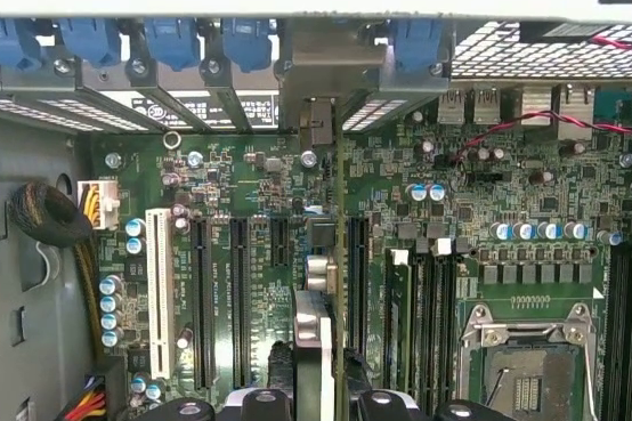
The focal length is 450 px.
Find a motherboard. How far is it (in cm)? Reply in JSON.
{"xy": [476, 189], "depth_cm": 23.6}
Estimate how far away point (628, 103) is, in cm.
23.0
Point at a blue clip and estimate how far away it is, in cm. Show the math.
Position in the image: (173, 41)
Edge pixels: (149, 46), (197, 40)
Size in the image = √((197 − 149)² + (46 − 40)²) = 48 px
Real size ≈ 1.2 cm
Depth = focal length × real size / size in the image = 450 × 1.2 / 48 = 11.2 cm
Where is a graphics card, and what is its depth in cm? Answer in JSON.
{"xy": [314, 345], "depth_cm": 13.8}
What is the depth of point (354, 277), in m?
0.236
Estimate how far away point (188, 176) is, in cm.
23.1
